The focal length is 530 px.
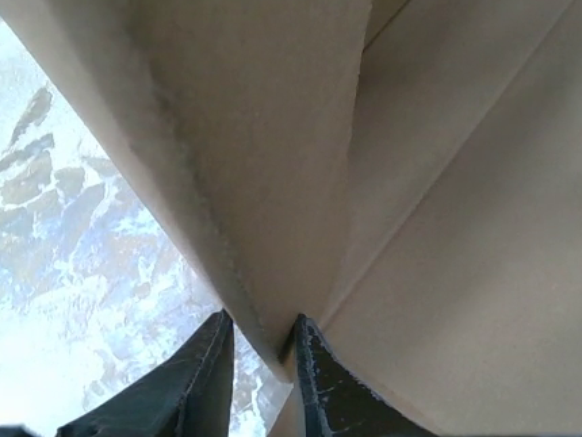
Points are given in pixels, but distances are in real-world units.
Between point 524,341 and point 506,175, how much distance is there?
0.216 feet

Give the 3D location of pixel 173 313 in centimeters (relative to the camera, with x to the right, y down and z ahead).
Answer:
(-4.8, 3.9, 21.3)

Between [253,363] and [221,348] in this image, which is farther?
[253,363]

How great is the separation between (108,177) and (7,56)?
10.3 cm

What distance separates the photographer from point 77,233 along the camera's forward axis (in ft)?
0.768

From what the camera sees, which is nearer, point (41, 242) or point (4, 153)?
point (41, 242)

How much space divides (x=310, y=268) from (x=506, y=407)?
0.088 m

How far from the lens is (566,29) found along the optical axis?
0.231 m

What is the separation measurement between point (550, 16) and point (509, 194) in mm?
90

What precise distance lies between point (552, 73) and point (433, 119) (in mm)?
54

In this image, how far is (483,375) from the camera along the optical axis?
0.597ft

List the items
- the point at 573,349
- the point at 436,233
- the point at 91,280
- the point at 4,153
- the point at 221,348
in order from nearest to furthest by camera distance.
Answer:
1. the point at 221,348
2. the point at 573,349
3. the point at 436,233
4. the point at 91,280
5. the point at 4,153

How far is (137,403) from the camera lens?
8.4 cm

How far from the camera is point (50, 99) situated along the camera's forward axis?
26.7cm

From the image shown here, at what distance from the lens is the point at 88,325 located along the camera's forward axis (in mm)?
216

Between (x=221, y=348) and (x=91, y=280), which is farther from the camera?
(x=91, y=280)

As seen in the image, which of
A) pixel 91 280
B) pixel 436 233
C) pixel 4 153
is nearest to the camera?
pixel 436 233

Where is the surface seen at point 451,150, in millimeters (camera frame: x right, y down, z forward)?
(66, -27, 217)

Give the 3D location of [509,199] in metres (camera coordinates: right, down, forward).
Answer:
(0.085, -0.007, 0.205)

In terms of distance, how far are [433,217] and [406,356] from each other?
0.055 m

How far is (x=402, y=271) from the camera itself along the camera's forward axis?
19.9 cm

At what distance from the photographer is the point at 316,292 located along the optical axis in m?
0.170

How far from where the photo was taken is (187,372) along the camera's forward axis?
0.099 meters
